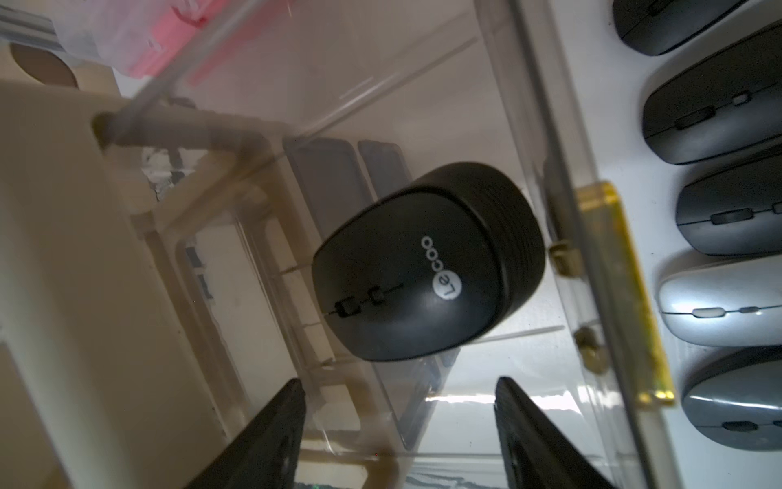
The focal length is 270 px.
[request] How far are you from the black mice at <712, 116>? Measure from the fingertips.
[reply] Approximately 9.4 in.
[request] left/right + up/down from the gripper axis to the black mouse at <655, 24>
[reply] 6.4 in to the right and 4.9 in up to line up with the black mouse at <655, 24>.
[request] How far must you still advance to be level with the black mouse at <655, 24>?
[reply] Something like 5.8 in.
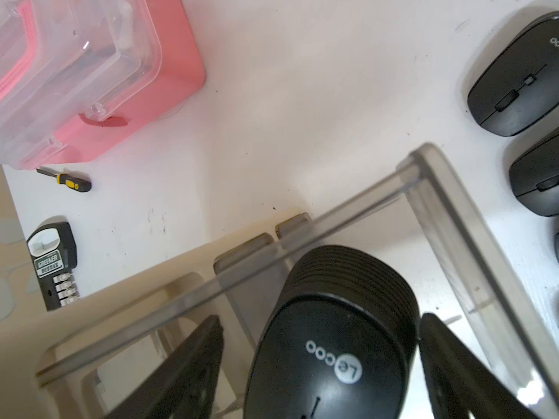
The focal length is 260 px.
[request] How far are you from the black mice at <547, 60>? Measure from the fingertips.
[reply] Approximately 9.4 in.
